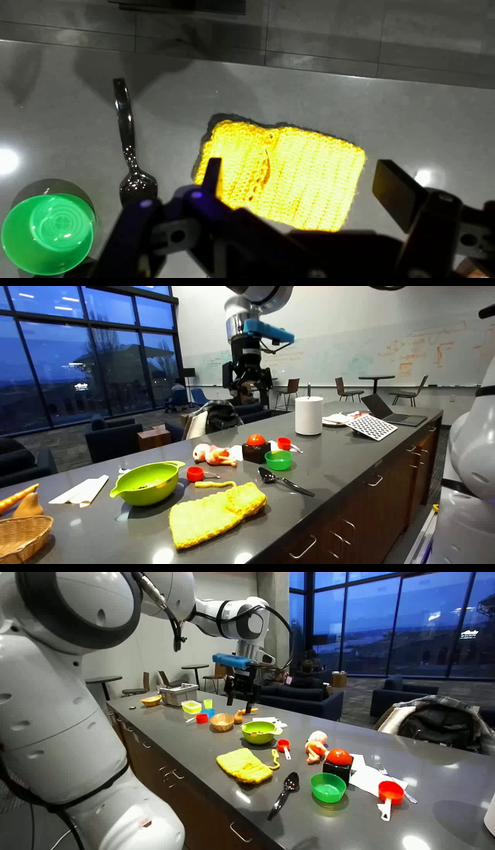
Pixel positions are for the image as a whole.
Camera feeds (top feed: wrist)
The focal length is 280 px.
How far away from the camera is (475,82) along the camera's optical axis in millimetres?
1539

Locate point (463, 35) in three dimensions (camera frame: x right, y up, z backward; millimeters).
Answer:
(1129, 549, -1490)

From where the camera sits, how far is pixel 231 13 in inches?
51.38

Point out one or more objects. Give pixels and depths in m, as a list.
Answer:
- yellow knitted rectangular pouch (305, 178): 0.483 m
- glossy black plastic spoon (129, 148): 0.439 m

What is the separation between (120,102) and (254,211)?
0.273m

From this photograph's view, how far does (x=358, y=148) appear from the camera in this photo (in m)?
0.490

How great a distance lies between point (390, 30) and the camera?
1428mm

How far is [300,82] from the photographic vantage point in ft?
1.573

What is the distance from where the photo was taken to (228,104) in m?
0.465

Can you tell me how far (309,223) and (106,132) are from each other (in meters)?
0.363

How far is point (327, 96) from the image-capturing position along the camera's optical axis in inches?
19.27

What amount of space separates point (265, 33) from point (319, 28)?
0.267m

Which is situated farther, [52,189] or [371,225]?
[371,225]

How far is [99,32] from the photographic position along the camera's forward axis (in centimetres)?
124.1

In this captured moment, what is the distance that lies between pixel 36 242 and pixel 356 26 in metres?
1.477

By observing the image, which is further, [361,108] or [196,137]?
[361,108]

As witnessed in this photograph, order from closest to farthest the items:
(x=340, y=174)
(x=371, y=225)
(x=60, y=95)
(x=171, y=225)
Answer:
(x=171, y=225) < (x=60, y=95) < (x=340, y=174) < (x=371, y=225)

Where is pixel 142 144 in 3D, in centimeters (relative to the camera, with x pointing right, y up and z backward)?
(-16.9, -0.7, -45.3)
